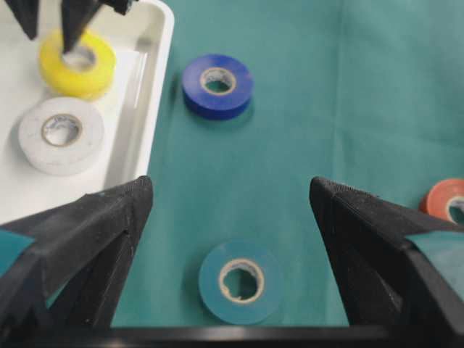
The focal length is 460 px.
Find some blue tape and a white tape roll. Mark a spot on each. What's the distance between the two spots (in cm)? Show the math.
Blue tape: at (220, 105), depth: about 46.8 cm
White tape roll: at (61, 132), depth: about 44.6 cm
Gap across the image: about 15.5 cm
Depth gap = 46.8 - 44.6 = 2.2 cm
Straight-line distance = sqrt(gap across the image^2 + depth gap^2) = sqrt(15.5^2 + 2.2^2) = 15.7 cm
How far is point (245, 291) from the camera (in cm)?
39.8
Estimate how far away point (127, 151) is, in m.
0.449
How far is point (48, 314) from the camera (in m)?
0.096
